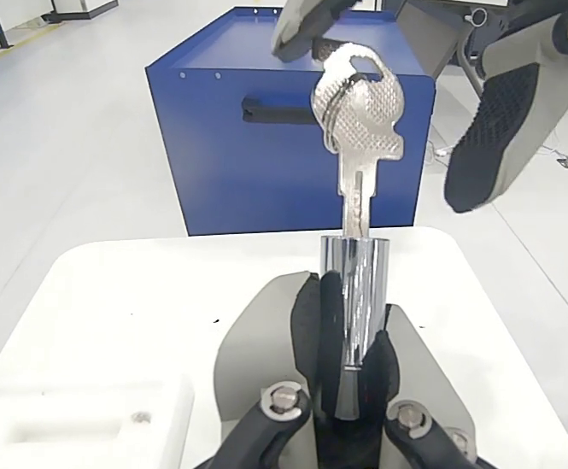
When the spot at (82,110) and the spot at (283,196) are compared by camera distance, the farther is the spot at (82,110).
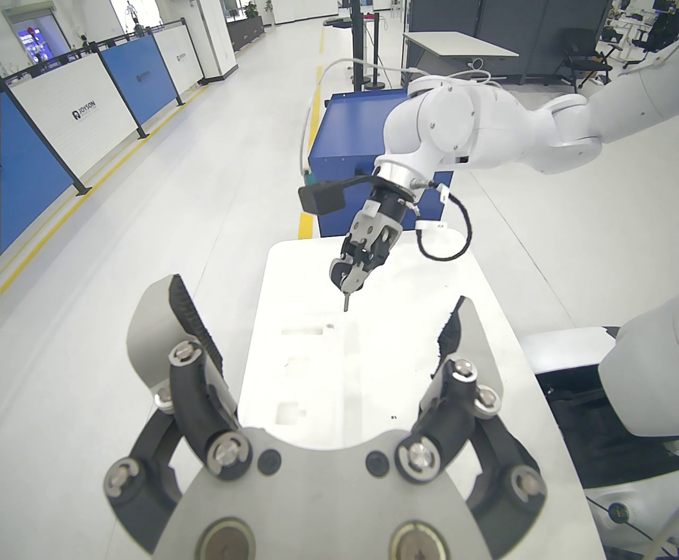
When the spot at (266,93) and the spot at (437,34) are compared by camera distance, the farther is the spot at (266,93).
